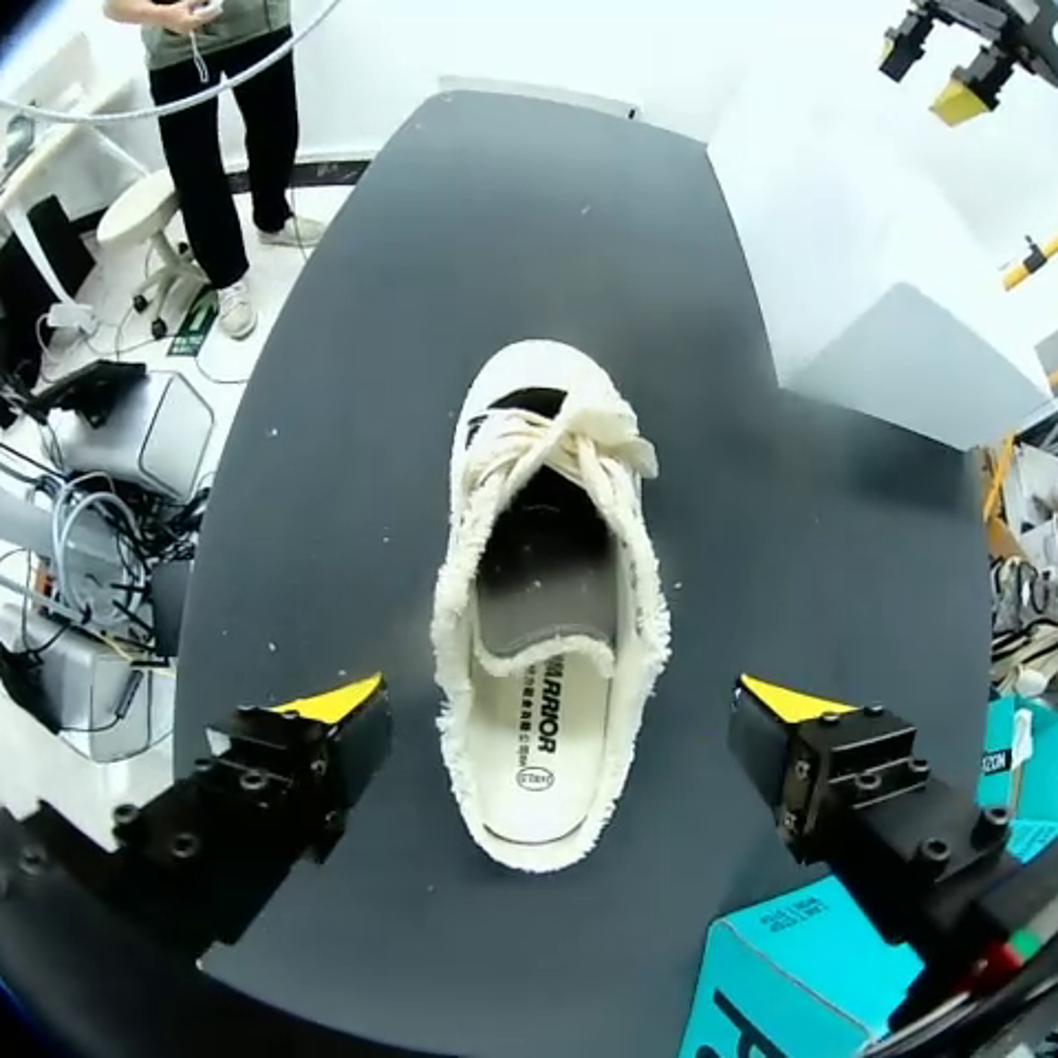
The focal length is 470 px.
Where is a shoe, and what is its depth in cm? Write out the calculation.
Position in the image: (552, 627)
Edge pixels: (435, 607), (664, 607)
Apparent size = 664 - 435 = 229 px
True size: about 7.2 cm
Distance = focal length * true size / apparent size = 470 * 7.2 / 229 = 14.8 cm
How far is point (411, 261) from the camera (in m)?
0.284
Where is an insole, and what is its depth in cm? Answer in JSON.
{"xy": [536, 717], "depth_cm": 20.4}
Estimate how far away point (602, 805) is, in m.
0.175
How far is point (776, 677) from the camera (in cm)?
26.0
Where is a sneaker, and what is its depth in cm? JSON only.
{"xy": [303, 232], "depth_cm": 109.1}
